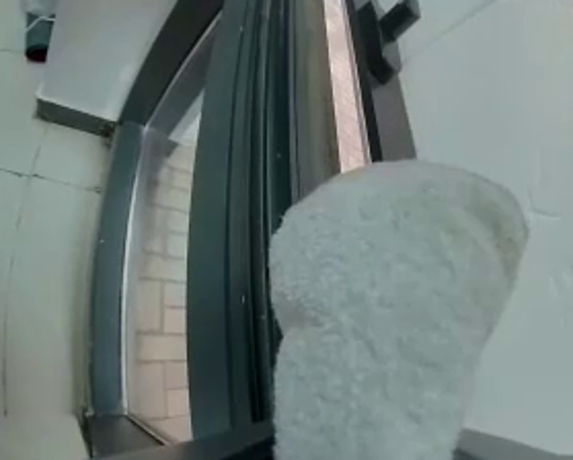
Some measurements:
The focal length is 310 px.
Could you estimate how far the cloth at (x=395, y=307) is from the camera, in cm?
About 6.5 cm.
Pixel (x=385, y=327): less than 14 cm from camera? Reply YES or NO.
YES.
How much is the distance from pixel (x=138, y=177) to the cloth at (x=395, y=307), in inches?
About 40.7 in.
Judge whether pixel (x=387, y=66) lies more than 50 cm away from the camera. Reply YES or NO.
NO.
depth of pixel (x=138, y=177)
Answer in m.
About 0.963 m.
